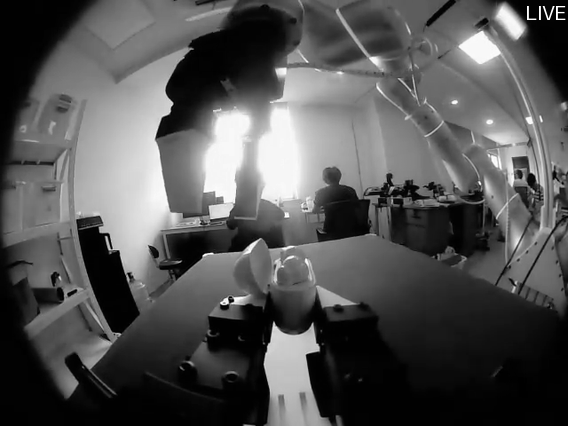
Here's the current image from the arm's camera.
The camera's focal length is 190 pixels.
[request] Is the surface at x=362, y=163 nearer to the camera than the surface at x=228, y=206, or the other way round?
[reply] surface at x=228, y=206
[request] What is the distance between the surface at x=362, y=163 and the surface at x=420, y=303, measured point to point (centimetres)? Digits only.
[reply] 291
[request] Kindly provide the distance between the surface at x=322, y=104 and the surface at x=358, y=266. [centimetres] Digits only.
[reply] 299
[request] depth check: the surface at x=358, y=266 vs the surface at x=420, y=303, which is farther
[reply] surface at x=358, y=266
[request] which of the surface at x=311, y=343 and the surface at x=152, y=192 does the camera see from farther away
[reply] surface at x=152, y=192
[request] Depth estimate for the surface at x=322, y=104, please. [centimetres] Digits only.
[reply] 264
